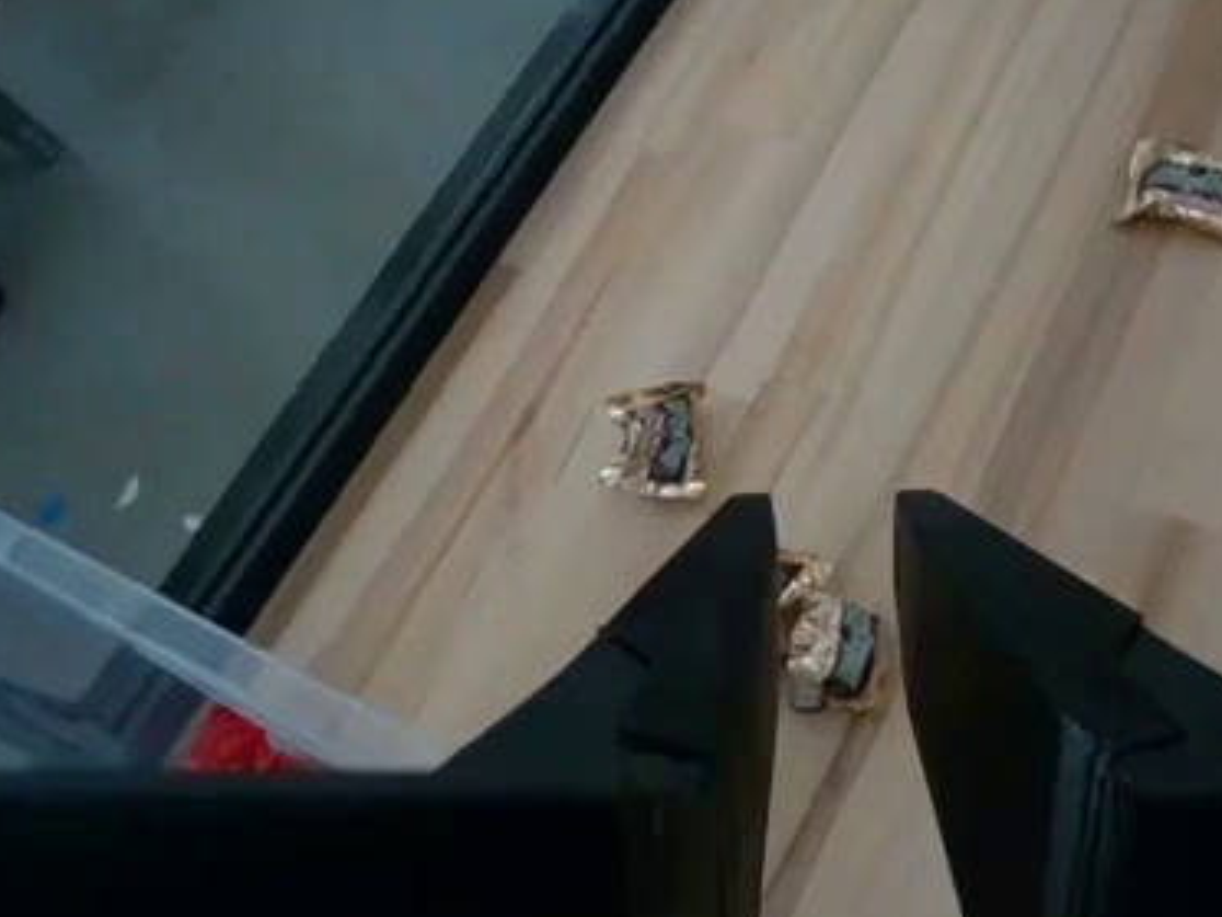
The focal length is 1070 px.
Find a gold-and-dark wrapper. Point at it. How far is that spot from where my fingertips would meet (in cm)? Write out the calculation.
Where the fingertips would meet: pixel (822, 543), depth ~ 11.0 cm
Gold-and-dark wrapper: pixel (655, 468), depth ~ 38.5 cm
Ahead = object depth - fingertip depth = 38.5 - 11.0 = 27.5 cm
Right of the fingertips ~ -3.5 cm
Down from the fingertips ~ 2.1 cm
Total distance = sqrt(ahead**2 + right**2 + down**2) = sqrt(27.5**2 + (-3.5)**2 + 2.1**2) = 27.8 cm
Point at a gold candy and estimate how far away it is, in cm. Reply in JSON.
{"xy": [1194, 188], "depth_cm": 37.3}
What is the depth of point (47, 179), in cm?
242.9
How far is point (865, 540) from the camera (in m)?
0.359
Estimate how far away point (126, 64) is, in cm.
258.2
